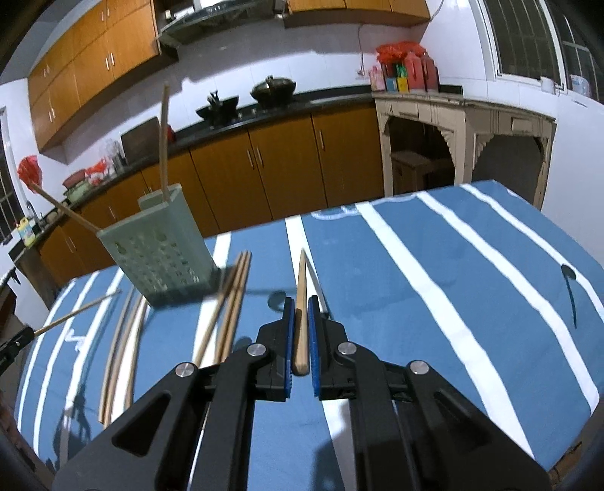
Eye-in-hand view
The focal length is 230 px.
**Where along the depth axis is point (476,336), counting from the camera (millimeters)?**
171 millimeters.

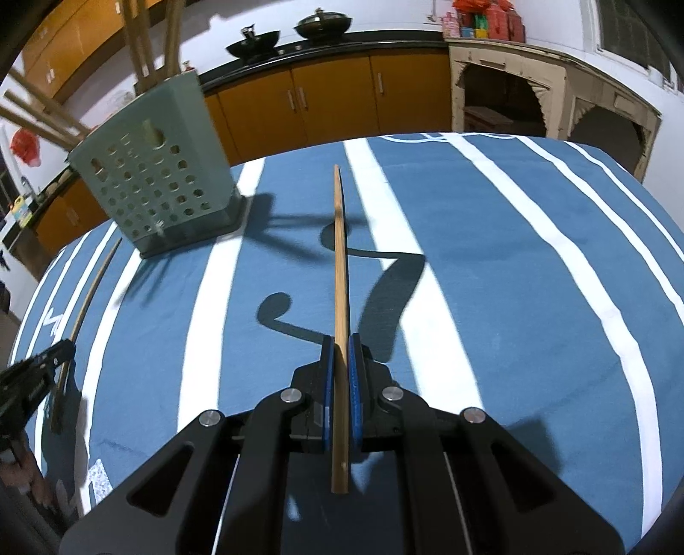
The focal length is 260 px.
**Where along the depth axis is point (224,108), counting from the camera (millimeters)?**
1019 millimeters.

